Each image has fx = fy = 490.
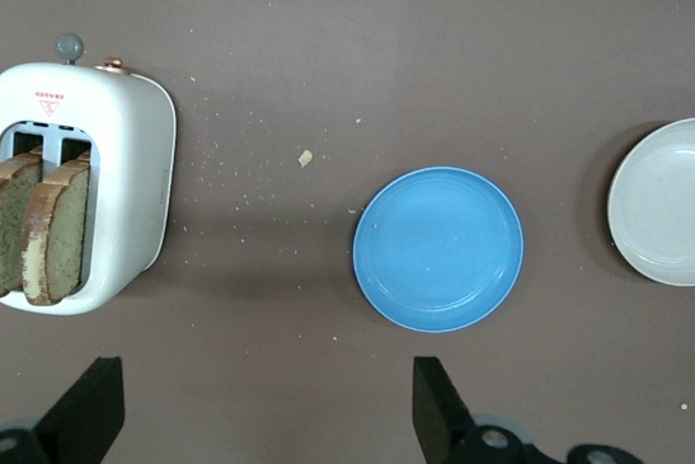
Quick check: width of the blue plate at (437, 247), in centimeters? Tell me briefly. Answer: I'd put it at 20.0 cm.
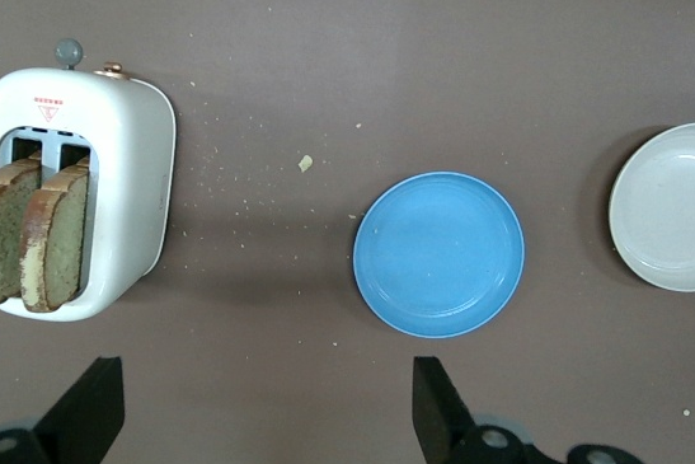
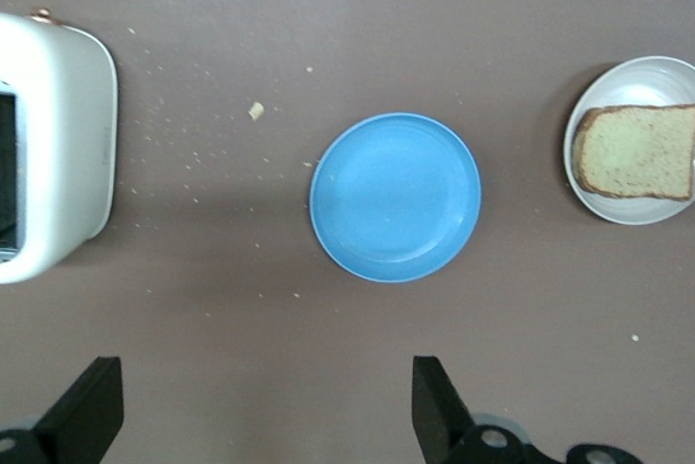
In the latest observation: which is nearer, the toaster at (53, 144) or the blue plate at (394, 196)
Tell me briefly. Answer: The toaster, it seems.
